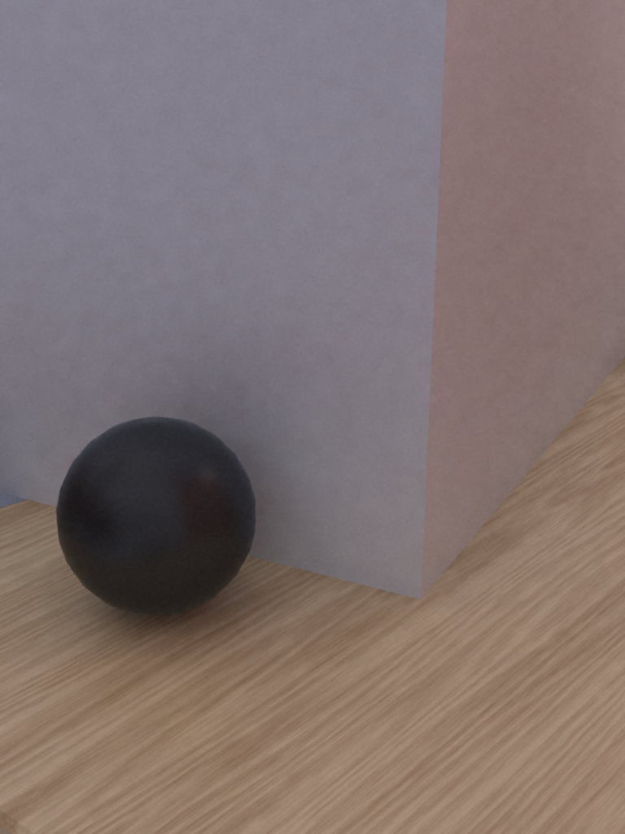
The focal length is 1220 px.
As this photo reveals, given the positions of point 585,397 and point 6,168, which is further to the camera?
point 585,397

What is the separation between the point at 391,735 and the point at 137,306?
0.152 metres

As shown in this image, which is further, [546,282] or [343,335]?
[546,282]

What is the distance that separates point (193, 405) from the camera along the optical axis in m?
0.377

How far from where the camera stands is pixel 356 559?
0.368m

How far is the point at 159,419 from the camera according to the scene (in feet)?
1.129

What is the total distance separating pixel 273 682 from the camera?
0.322 m

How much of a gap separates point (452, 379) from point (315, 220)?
0.200 ft

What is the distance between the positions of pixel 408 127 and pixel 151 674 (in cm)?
15.9

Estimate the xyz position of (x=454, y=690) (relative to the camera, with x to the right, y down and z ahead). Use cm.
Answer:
(3.7, 7.2, 32.0)

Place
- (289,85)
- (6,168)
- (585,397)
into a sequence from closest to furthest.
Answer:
(289,85), (6,168), (585,397)

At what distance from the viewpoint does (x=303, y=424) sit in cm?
36.0

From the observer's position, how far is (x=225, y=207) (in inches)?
13.70

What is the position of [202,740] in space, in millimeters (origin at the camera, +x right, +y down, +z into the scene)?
(-27, 79, 299)

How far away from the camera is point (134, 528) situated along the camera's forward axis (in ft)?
1.054

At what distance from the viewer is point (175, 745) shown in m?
0.298

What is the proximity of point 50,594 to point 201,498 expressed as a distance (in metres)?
0.069

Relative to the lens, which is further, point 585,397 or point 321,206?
point 585,397

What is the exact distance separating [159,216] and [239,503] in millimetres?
90

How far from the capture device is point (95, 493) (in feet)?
1.070

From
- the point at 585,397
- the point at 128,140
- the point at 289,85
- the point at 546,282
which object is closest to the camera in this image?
the point at 289,85

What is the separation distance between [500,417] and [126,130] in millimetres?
151

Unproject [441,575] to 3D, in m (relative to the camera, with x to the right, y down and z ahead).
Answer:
(0.040, 0.049, 0.376)
